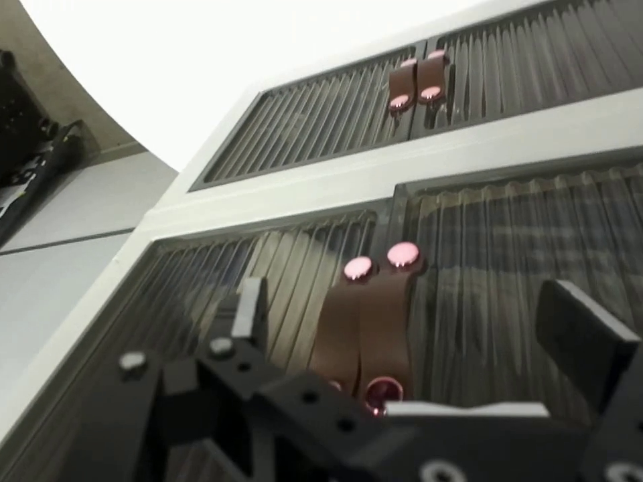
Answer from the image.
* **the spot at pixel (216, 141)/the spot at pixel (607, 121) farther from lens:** The spot at pixel (216, 141)
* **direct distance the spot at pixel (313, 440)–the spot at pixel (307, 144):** 14.1 inches
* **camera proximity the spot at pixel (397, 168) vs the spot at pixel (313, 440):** The spot at pixel (313, 440)
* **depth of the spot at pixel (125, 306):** 13.5 inches
